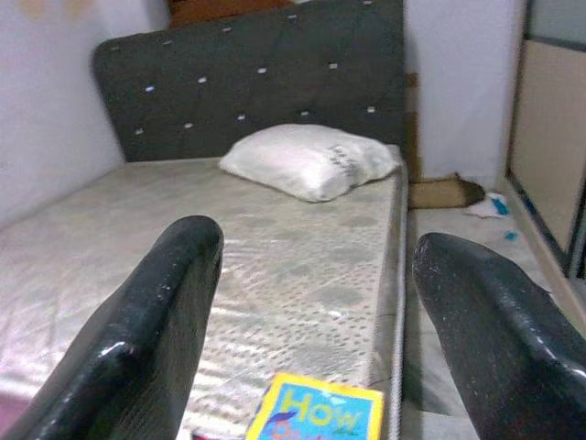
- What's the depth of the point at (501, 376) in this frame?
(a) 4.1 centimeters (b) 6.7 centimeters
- b
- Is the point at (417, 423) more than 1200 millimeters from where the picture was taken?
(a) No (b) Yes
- a
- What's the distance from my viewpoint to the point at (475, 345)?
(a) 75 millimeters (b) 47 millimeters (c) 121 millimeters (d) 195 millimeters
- a
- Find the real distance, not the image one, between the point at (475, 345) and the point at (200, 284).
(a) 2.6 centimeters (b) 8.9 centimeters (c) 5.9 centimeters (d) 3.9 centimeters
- c
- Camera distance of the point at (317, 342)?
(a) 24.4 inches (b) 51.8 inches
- a
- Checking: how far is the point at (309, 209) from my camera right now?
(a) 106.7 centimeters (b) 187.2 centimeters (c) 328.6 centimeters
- a
